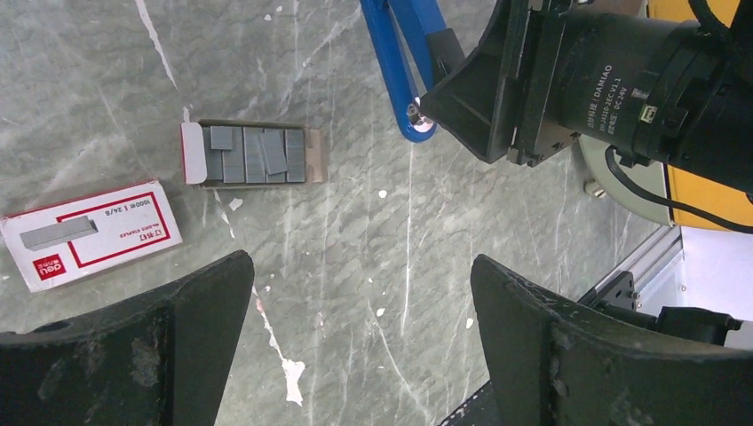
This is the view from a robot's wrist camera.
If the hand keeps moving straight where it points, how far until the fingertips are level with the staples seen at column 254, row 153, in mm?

100 millimetres

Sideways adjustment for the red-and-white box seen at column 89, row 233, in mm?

Left: 137 millimetres

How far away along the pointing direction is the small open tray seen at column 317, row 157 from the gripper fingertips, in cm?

11.6 centimetres

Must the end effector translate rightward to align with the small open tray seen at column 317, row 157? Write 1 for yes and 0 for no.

0

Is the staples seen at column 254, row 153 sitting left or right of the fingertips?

Left

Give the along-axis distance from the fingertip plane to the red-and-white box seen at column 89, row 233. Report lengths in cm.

3.0 centimetres

